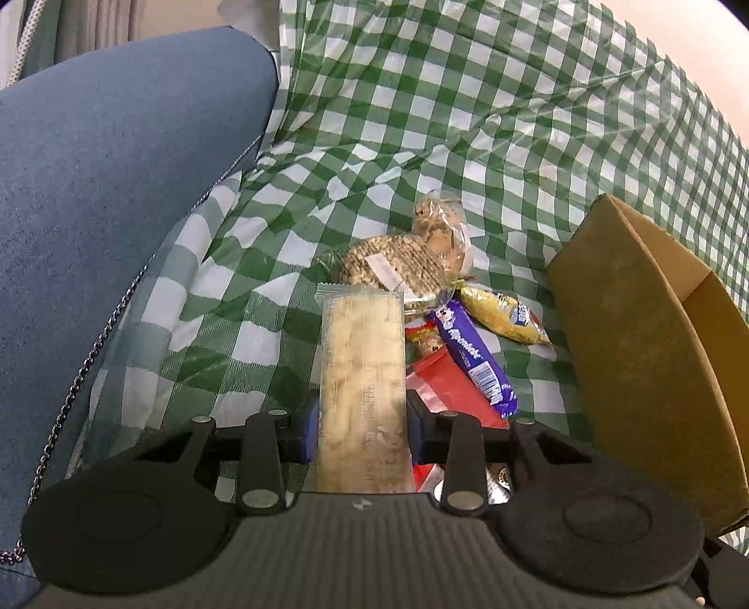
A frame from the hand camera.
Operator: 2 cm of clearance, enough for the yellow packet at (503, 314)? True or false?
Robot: false
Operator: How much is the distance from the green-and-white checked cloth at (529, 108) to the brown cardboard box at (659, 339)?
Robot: 42.3 cm
